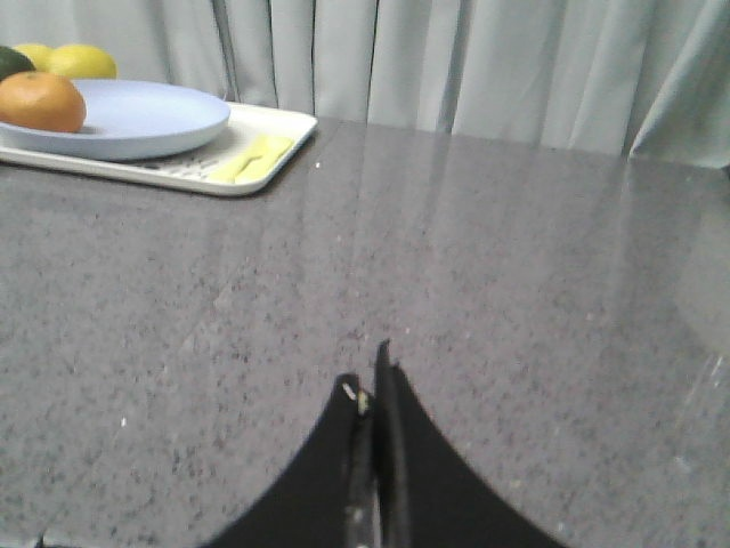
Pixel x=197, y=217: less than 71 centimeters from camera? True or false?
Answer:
true
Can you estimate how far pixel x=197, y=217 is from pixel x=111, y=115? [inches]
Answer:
11.3
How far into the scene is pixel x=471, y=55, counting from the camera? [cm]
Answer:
68.3
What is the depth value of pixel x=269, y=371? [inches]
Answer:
10.9
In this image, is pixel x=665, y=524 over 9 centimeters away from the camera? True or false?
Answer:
true
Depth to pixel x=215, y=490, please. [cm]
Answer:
21.3
